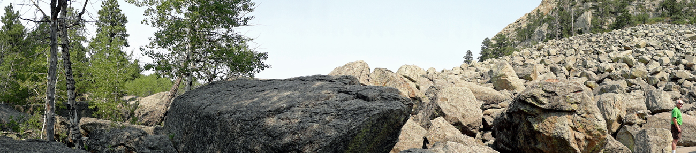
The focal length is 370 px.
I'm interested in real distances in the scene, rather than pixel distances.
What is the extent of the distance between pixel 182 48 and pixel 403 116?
472 inches

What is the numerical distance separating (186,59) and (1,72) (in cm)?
1894

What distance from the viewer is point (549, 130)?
11000 millimetres

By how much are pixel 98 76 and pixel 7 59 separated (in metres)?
14.6

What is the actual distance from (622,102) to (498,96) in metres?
4.93

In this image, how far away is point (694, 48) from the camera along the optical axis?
33219 mm

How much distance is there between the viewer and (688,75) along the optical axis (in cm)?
2367

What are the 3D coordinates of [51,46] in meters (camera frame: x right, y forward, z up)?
(-10.11, 12.63, 1.03)

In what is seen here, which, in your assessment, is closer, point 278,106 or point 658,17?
point 278,106

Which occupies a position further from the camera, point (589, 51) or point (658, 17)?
point (658, 17)

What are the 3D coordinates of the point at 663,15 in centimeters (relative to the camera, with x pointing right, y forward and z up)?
(5420, 6378, 1045)

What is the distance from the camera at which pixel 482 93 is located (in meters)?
18.5

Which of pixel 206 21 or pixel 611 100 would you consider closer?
pixel 611 100

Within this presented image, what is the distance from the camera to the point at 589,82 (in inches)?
946

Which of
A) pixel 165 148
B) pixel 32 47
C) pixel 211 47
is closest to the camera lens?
pixel 165 148

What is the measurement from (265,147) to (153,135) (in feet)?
19.8

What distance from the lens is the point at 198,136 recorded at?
999 cm

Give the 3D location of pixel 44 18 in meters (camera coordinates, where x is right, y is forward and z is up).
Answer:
(-10.70, 13.09, 2.05)

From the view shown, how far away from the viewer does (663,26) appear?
48.8 metres

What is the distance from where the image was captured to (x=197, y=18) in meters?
17.2

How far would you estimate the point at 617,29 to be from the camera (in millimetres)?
60906

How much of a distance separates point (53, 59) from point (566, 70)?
105 feet

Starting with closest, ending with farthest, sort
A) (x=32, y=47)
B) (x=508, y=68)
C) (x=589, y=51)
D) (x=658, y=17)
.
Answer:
1. (x=508, y=68)
2. (x=32, y=47)
3. (x=589, y=51)
4. (x=658, y=17)
